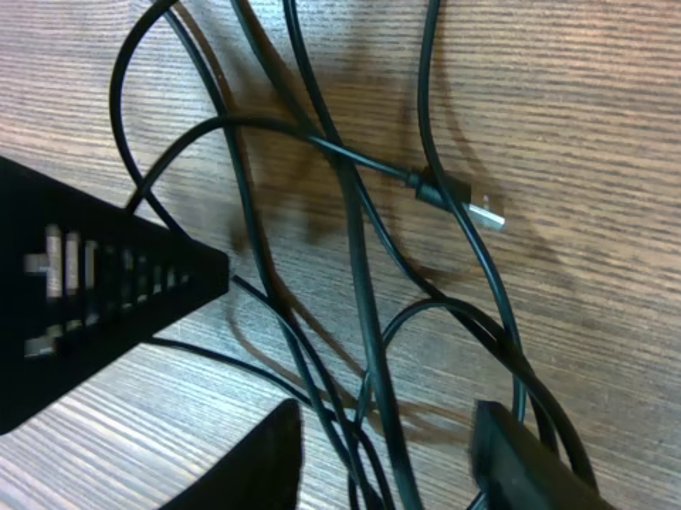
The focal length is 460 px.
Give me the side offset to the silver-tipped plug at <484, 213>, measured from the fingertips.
right 1.2 inches
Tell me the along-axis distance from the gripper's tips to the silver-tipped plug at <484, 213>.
approx. 2.9 inches
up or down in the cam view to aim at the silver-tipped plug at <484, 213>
up
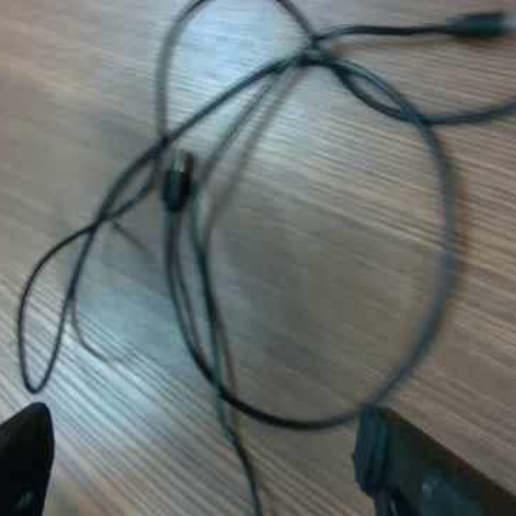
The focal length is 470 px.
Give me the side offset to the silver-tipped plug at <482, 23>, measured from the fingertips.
right 4.1 inches
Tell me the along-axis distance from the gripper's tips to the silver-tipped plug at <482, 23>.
approx. 5.1 inches
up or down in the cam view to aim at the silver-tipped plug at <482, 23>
up
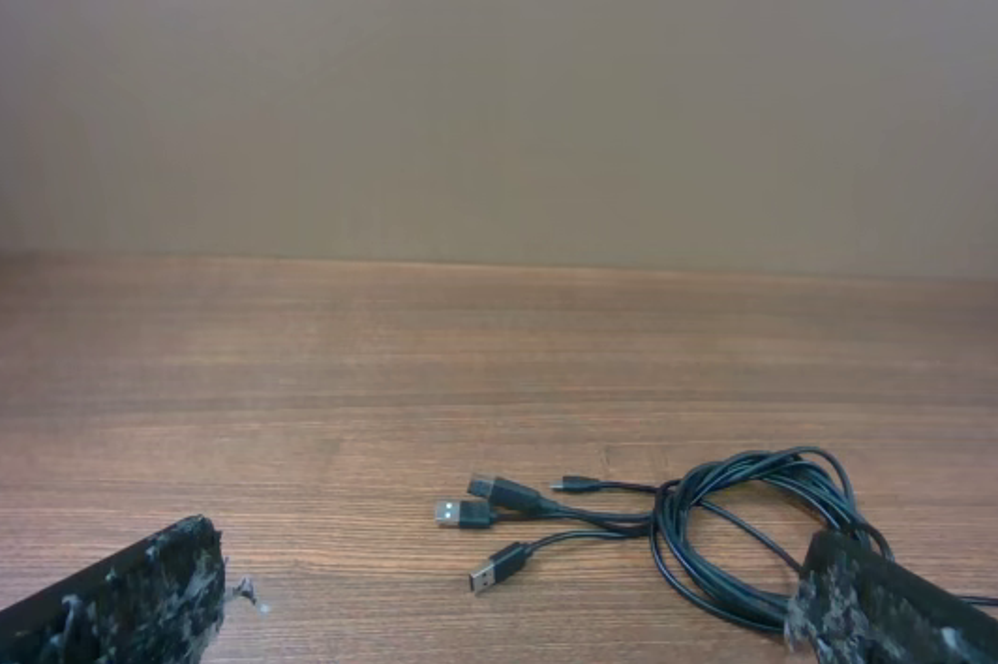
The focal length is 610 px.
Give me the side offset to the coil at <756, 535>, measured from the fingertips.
right 5.0 inches
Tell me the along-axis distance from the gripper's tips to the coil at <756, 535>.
approx. 6.8 inches
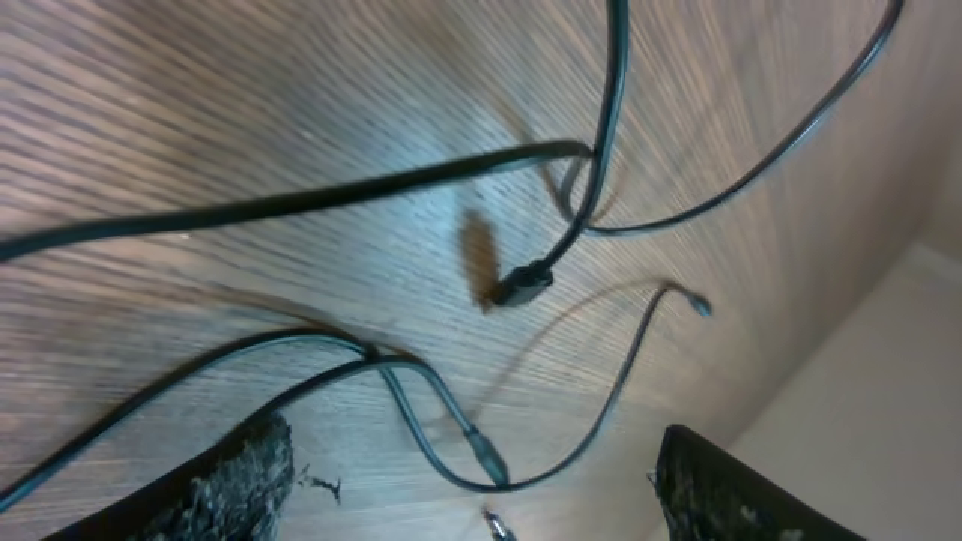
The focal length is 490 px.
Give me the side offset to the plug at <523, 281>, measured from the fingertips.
right 0.6 inches
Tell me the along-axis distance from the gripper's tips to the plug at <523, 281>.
approx. 3.2 inches
